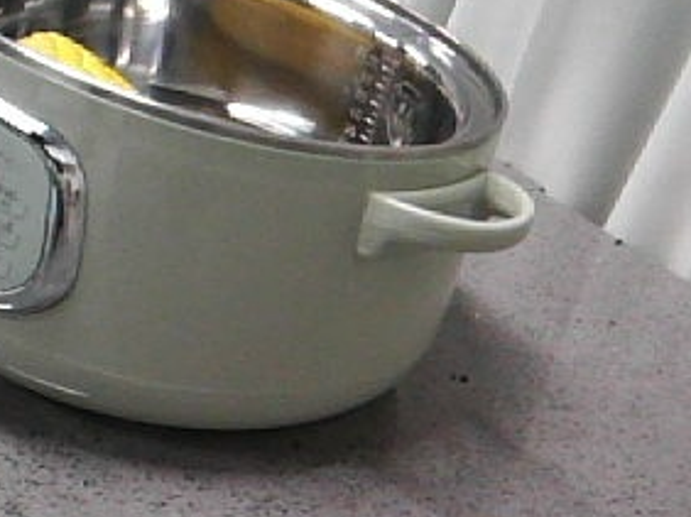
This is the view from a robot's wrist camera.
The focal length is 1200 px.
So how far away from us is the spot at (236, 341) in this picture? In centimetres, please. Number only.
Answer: 42.4
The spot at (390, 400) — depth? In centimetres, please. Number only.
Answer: 52.8
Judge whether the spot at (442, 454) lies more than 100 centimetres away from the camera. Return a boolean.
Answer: false
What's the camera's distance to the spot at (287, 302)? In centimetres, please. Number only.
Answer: 42.2
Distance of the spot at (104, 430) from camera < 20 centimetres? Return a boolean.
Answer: false
